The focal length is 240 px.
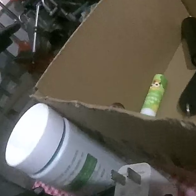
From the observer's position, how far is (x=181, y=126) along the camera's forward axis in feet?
0.275

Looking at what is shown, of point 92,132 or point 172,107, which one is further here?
point 172,107

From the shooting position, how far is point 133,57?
243 mm

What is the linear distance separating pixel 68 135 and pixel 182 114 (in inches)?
4.54

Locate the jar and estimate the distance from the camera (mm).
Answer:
[56, 148], 162 mm

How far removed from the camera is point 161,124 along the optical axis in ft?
0.309

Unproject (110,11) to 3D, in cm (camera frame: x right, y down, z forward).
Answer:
(0.9, -8.3, 22.1)

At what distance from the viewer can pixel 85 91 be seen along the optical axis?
20.9 centimetres

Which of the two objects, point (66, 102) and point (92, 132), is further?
point (92, 132)

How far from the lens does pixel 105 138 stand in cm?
17.8

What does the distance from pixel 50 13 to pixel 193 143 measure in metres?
1.533

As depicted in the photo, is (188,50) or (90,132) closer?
(90,132)

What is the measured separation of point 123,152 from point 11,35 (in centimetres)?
163.1

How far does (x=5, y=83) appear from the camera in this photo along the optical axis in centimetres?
208.6

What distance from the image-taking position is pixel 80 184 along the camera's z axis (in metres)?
0.174

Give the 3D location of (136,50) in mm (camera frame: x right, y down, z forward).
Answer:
(38, -50, 245)

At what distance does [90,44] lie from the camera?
21.1 cm

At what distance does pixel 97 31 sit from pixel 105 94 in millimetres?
59
